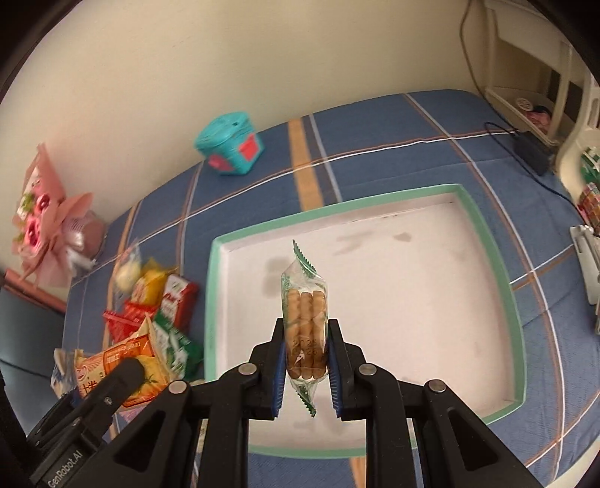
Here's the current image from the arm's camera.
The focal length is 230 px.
* **far object point (110, 295) vs point (267, 286):** point (110, 295)
* **camera depth of point (372, 384) (centimeters):** 6.9
* **point (413, 271)/point (228, 379) farther from lens:** point (413, 271)
* **camera-to-point (247, 271) distance (centimeters):** 25.8
* **point (451, 140) distance from point (413, 271) (centimeters):** 22.5
* **point (451, 140) distance to camera (centimeters):** 25.1
